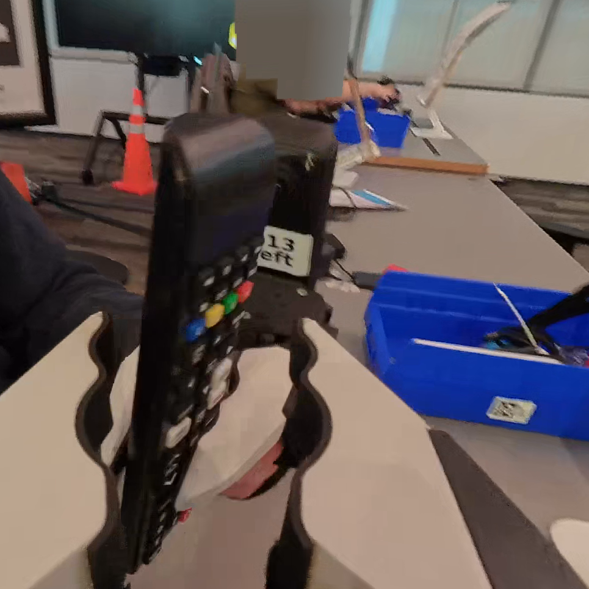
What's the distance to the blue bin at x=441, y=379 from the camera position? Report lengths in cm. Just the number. 58.9
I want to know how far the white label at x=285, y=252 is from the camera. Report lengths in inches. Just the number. 10.6
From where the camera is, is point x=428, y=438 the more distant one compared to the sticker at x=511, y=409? no
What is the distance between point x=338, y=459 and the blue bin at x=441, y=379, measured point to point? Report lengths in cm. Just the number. 53.2
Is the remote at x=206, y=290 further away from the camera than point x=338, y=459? yes
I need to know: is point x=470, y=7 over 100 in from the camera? yes
